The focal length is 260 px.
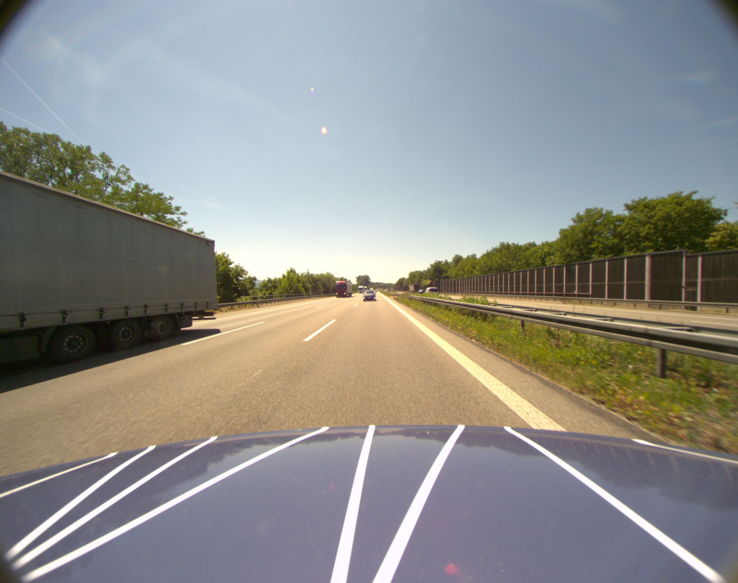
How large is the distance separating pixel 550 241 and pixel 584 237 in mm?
44080

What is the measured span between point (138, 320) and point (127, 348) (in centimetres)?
83

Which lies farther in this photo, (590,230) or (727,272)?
(590,230)

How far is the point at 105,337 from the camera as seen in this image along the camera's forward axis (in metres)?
7.31

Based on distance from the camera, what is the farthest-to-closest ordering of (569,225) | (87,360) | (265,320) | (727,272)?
(569,225) > (727,272) > (265,320) > (87,360)

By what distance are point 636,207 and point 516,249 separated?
3271 cm

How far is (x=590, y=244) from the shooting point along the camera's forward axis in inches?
1212

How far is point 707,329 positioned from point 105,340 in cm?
2034

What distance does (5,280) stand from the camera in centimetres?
526

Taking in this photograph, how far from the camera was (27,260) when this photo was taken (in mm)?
5619

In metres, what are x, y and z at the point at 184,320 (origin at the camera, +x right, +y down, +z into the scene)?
(-6.98, 1.10, 10.09)

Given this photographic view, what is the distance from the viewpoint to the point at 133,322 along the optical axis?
26.1 feet

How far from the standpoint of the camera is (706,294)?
19241 mm

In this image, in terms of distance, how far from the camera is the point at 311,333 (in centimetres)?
1043

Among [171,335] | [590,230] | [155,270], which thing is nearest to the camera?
[155,270]

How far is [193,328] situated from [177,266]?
2.45 metres

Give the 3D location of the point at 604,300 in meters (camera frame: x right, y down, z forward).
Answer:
(23.16, 0.88, 25.50)

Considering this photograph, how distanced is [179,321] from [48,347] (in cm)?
385

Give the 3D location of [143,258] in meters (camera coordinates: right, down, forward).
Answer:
(-7.07, -1.03, 8.37)

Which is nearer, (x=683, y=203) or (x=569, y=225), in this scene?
(x=683, y=203)

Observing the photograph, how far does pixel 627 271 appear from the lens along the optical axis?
2463 cm

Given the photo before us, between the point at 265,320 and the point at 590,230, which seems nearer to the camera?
the point at 265,320

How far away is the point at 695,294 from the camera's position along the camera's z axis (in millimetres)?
19963
